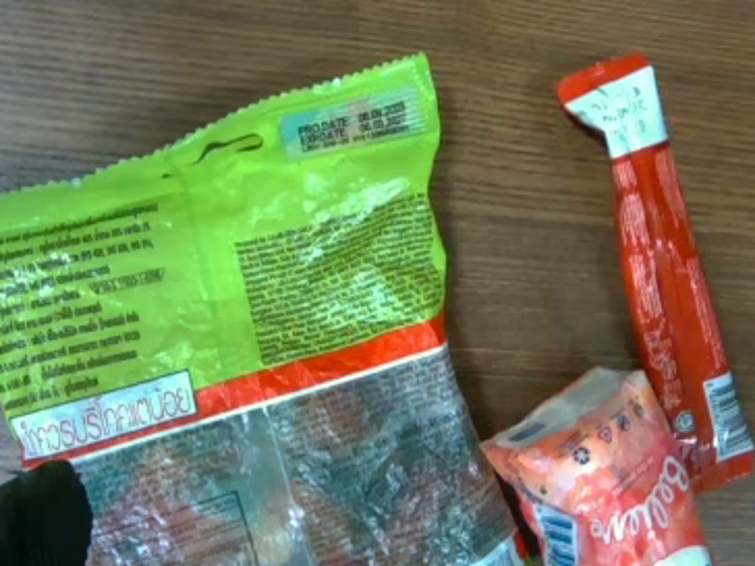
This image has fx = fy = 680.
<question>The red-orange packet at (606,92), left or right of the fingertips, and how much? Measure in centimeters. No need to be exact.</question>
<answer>6 cm right</answer>
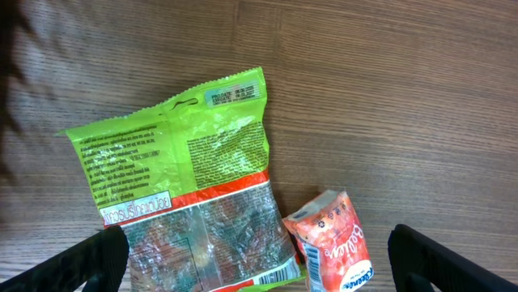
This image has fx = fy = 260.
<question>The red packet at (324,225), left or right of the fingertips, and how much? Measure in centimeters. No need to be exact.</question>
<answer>5 cm right</answer>
